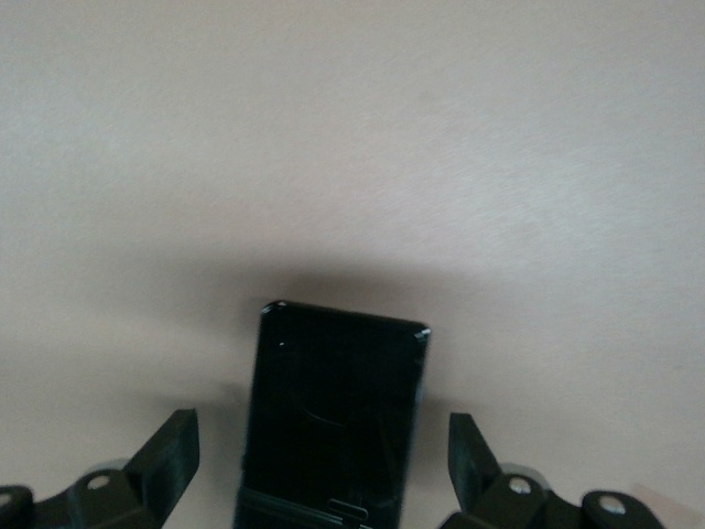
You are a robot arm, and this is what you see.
the depth at the long slim black phone @ (x=332, y=419), in centimeters?
Answer:
17.9cm
Would you say the spot at (x=654, y=430) is behind the spot at (x=99, y=488), depth-wise, from the camera's view? (yes/no)
Answer:
yes
Need depth of the spot at (x=360, y=235) from the camera. I need it in centimeters.
Answer:
18.5cm
So how far away from us is the spot at (x=543, y=60) in this picture, in centimeters?
Answer:
17.4cm
What's the camera's distance to the spot at (x=573, y=260), in centimeters?
Answer:
17.6cm
I want to know how far the spot at (x=648, y=478) is from the camera. I need it in centimeters.
Answer:
17.6cm
At what distance from the camera does the spot at (x=358, y=31) appear, in centimeters?
Answer:
18.1cm
The spot at (x=360, y=235) and the long slim black phone @ (x=332, y=419): distance, in centimeters?
Answer:
7.9cm
